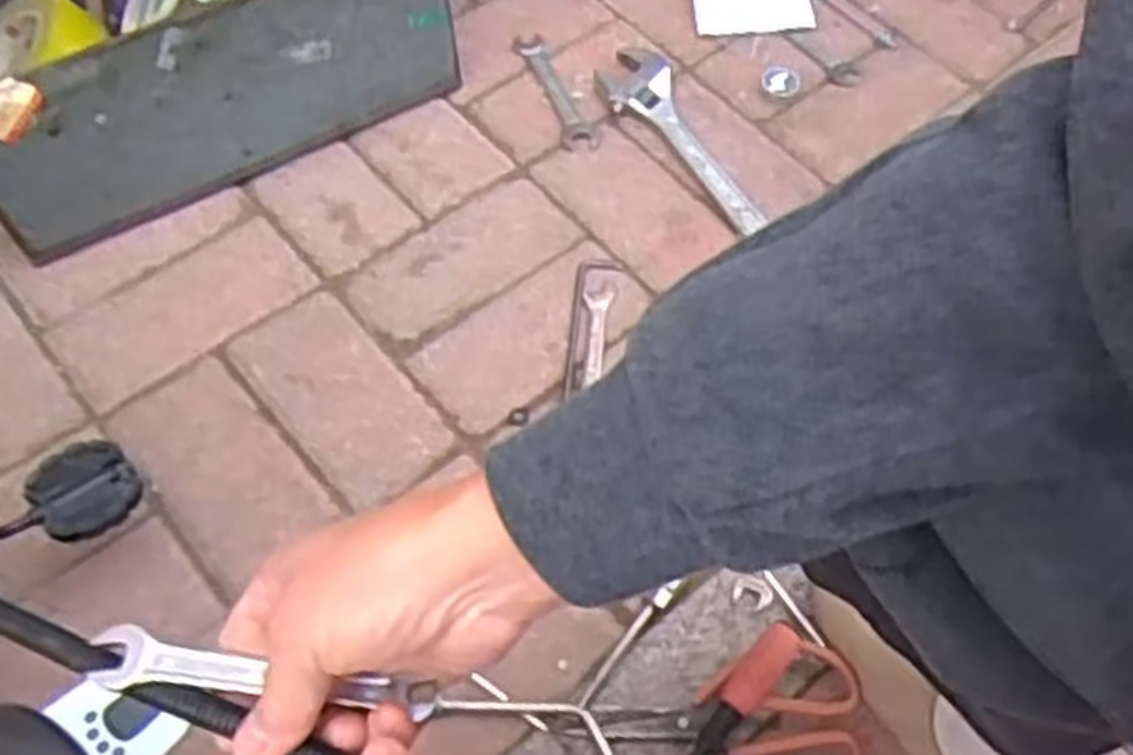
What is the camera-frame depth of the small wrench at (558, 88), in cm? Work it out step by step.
Edge pixels: (535, 34), (591, 146)
Physical size across the line of sight ≈ 12.0 cm
Apparent size = √((591 − 535)² + (146 − 34)²) = 125 px
Focal length ≈ 1110 px
Depth = focal length × physical size / apparent size = 1110 × 12.0 / 125 = 106.6 cm
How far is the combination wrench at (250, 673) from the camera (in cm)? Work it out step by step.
Edge pixels: (91, 671), (436, 704)
Physical size across the line of sight ≈ 12.0 cm
Apparent size = √((436 − 91)² + (704 − 671)²) = 347 px
Depth = focal length × physical size / apparent size = 1110 × 12.0 / 347 = 38.4 cm
